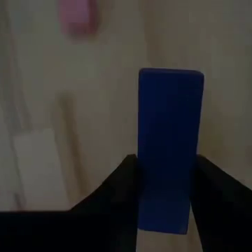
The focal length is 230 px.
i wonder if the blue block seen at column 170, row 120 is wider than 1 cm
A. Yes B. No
A
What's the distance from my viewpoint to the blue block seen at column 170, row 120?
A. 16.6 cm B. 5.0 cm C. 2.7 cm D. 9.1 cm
D
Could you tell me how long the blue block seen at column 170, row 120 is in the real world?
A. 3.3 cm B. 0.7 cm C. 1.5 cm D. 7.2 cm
D
